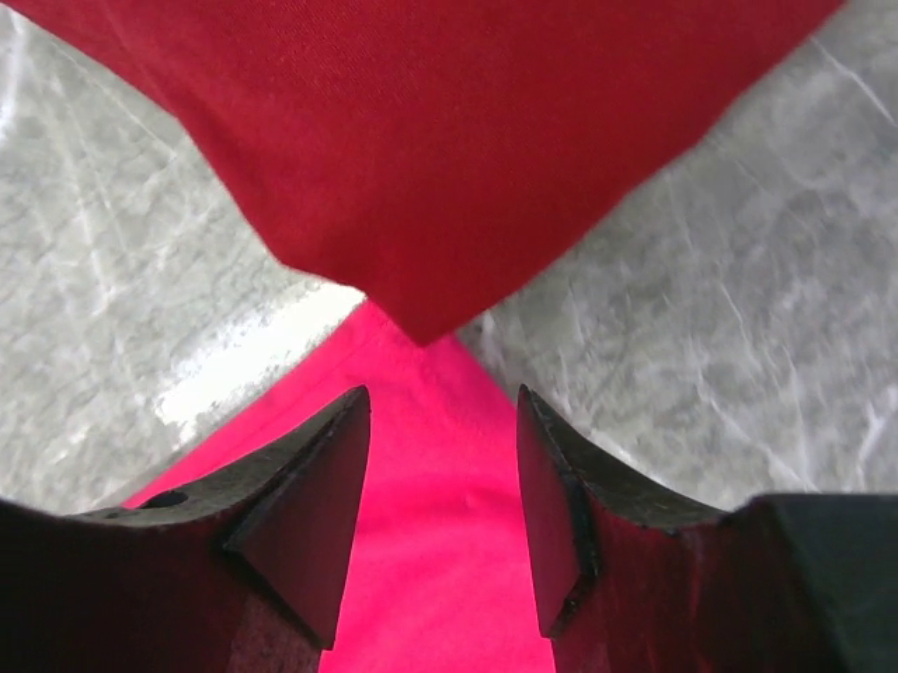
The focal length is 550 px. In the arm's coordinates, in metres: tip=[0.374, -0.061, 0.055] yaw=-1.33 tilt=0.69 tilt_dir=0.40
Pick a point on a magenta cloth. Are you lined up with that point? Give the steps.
Magenta cloth: pixel (438, 602)
Going straight down, the gripper lands at: (462, 363)
Gap right in the picture ≈ -0.010 m
Gap up in the picture ≈ -0.093 m
Picture right, in the arm's axes = (cos(yaw), sin(yaw)) = (cos(-1.33), sin(-1.33)) = (0.238, -0.971)
Picture up, in the arm's axes = (-sin(yaw), cos(yaw)) = (0.971, 0.238)
Move = gap right × picture right + gap up × picture up = -0.010 × (0.238, -0.971) + (-0.093) × (0.971, 0.238) = (-0.093, -0.012) m
Target = tip + move = (0.374, -0.061) + (-0.093, -0.012) = (0.281, -0.073) m
Length of the move = √((-0.093)² + (-0.012)²) = 0.094 m
Lined up (within 0.02 m)? 0.094 ≥ 0.02, so no
